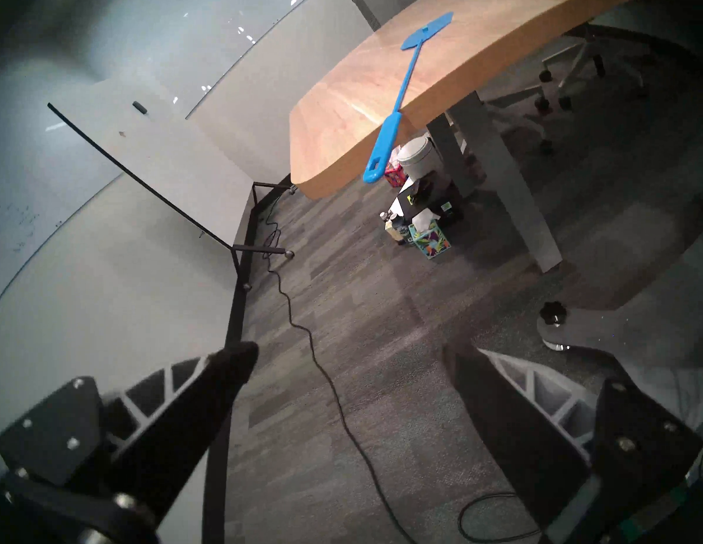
the depth at the point at [230, 15]? -> About 205 cm.
So how far away from us is the point at [485, 135] in this picture? -> 66 cm, roughly.
In this picture, how far from the camera is the swatter at [398, 100]? -> Estimated at 32 cm.
